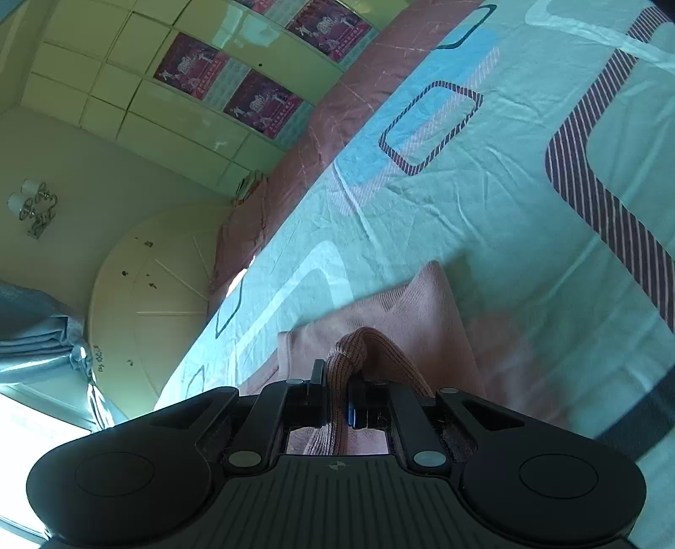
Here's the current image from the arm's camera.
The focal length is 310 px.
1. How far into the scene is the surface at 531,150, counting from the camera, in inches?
6.6 inches
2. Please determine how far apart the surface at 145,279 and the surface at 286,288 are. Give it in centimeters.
127.5 centimeters
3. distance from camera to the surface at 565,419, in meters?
0.107 meters
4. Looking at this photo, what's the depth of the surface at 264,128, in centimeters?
196.5 centimeters
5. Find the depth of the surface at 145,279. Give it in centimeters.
130.3 centimeters
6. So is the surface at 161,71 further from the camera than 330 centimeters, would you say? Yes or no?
no
